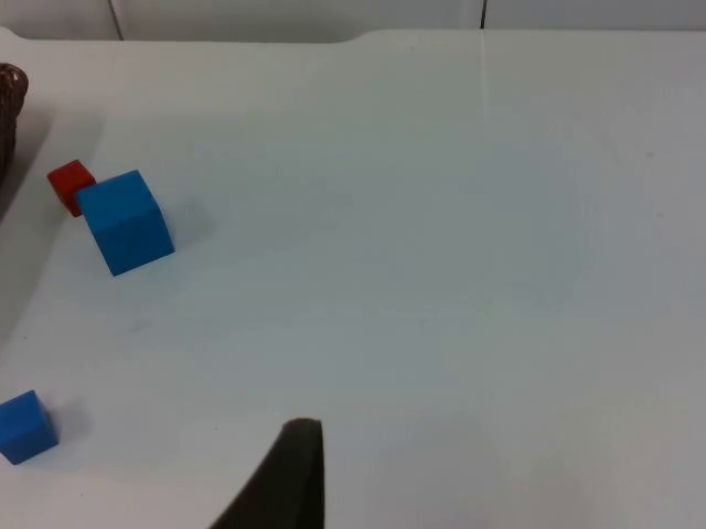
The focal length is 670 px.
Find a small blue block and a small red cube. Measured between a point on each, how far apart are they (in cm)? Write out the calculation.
Small blue block: pixel (118, 206), depth ≈ 48.9 cm
Small red cube: pixel (72, 176), depth ≈ 54.3 cm
Gap across the image ≈ 6.3 cm
Depth gap = 54.3 - 48.9 = 5.4 cm
Straight-line distance = √(gap across the image² + depth gap²) = √(6.3² + 5.4²) = 8.3 cm
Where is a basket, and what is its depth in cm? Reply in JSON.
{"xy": [20, 83], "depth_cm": 56.2}
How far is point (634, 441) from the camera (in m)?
0.413
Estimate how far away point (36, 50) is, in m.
0.723
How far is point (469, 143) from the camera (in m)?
0.604
